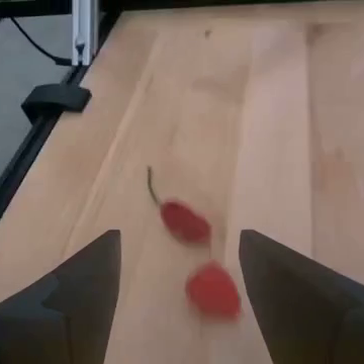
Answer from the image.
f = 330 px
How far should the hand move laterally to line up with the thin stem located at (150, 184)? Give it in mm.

13 mm left

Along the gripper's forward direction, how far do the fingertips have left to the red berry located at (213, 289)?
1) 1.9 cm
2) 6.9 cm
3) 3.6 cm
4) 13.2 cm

3) 3.6 cm

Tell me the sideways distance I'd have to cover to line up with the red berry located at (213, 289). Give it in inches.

0.7 in right

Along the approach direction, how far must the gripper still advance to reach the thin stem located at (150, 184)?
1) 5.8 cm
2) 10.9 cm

2) 10.9 cm

